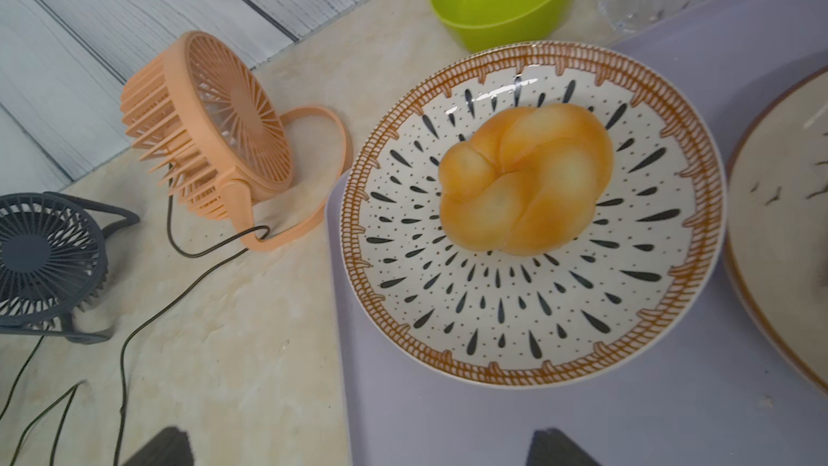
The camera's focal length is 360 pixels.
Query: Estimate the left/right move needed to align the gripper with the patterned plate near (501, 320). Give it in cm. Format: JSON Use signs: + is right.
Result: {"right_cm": 8.0}
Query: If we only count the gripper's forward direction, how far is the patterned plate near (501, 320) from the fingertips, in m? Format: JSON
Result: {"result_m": 0.105}
